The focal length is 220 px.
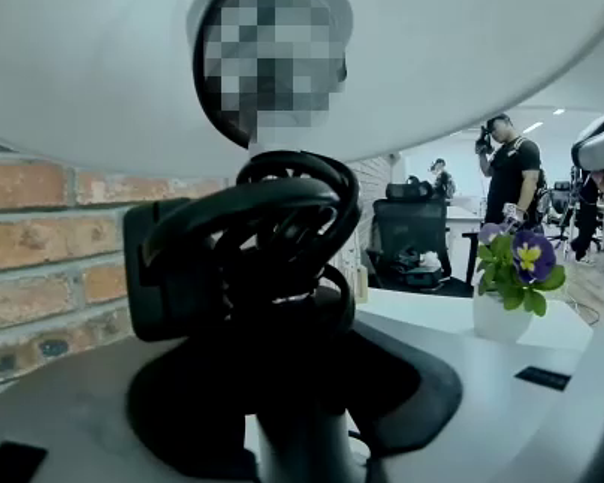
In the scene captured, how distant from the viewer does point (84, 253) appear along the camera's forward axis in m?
0.19

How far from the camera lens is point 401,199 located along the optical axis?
1607 millimetres

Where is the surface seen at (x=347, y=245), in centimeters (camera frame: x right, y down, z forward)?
(8.2, 0.9, 40.5)

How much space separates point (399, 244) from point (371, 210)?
33.3cm

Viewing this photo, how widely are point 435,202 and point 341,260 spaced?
1.41 m

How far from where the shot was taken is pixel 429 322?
329 millimetres

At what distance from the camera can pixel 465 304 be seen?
0.36 meters

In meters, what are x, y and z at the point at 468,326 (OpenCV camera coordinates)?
(0.249, 0.136, 0.300)

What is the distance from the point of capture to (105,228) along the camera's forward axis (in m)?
0.21

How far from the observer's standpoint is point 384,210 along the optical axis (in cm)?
161.2

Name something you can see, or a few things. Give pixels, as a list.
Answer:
- black stem [292, 247]

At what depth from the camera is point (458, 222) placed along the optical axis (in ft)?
4.95

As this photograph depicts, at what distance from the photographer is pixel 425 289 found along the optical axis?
3.955ft
